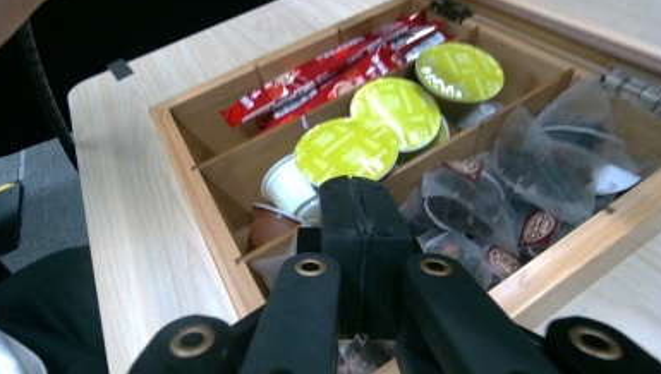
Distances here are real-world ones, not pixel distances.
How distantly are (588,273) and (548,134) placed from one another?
0.230 feet

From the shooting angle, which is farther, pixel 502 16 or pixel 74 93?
pixel 74 93

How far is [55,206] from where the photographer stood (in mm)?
1207

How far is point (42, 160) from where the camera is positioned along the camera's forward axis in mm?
1369

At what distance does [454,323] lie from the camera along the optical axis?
58 mm

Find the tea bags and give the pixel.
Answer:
[546,177]

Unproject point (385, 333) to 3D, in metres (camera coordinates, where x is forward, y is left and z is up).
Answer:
(0.083, -0.012, -0.032)

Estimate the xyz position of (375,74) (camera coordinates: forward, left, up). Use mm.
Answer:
(239, -28, 72)

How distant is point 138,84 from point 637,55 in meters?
0.434

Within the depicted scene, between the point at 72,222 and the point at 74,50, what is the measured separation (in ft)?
1.924

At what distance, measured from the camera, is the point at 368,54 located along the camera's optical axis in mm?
247

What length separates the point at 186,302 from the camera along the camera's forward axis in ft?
0.770

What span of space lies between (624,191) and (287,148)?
0.565 feet

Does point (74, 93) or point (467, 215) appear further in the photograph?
point (74, 93)

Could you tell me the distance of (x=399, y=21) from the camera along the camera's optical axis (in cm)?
26.3

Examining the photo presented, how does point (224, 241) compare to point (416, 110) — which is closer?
point (224, 241)

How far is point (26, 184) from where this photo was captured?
1293mm

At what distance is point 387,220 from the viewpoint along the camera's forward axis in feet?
0.285
